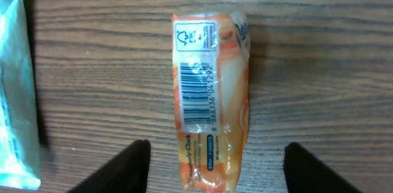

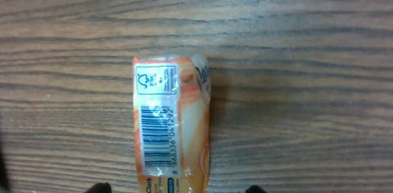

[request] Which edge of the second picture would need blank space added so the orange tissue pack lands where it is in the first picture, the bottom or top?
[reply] bottom
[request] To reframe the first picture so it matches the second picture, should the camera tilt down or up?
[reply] up
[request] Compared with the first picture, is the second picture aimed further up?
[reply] yes
